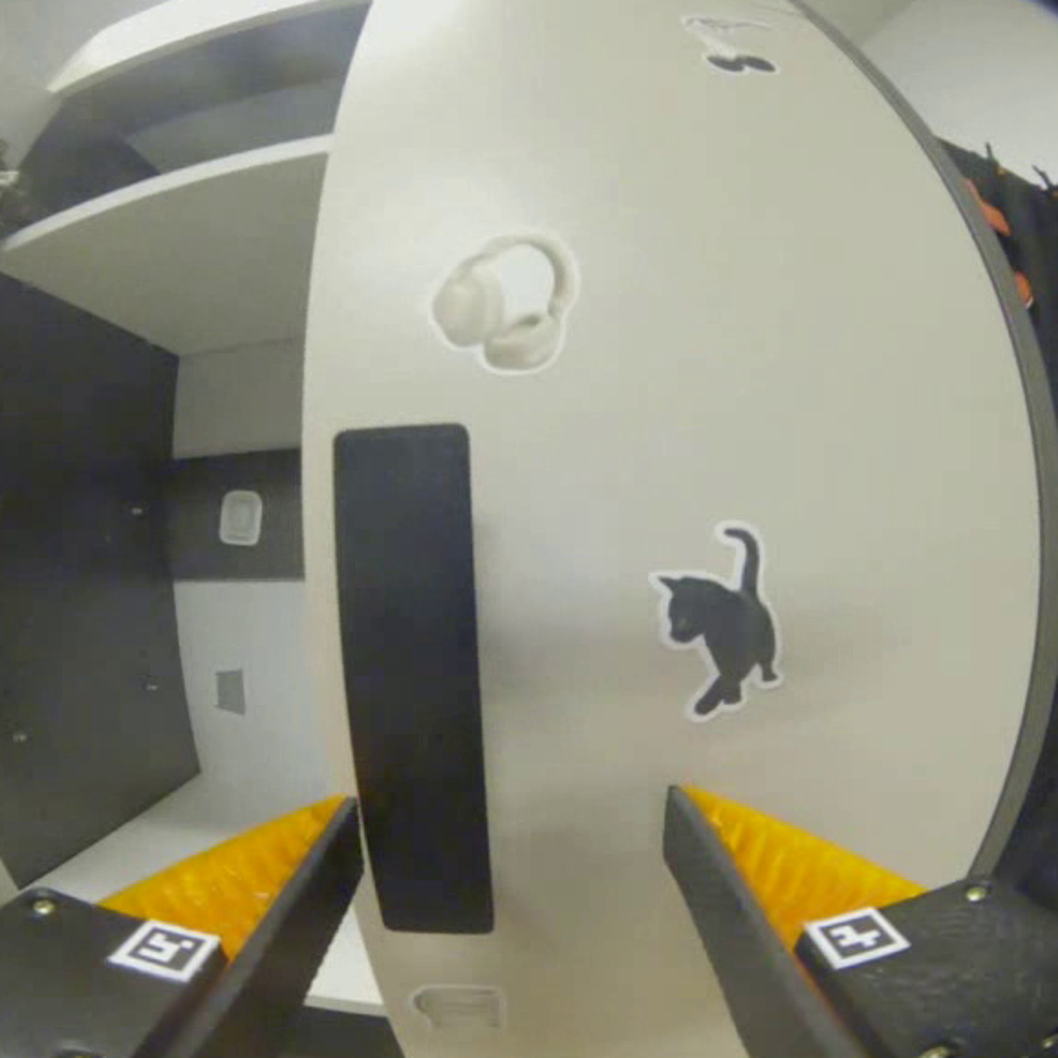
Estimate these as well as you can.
The white shelf at (191,251) — depth?
A) 29.4 cm
B) 62.8 cm
C) 134.1 cm
D) 13.7 cm

A)

The black handle at (412,672) — depth?
A) 7.1 cm
B) 24.3 cm
C) 13.1 cm
D) 3.8 cm

C)

Hey, how wide's the black handle at (412,672)?
A) 5.7 cm
B) 3.2 cm

B)

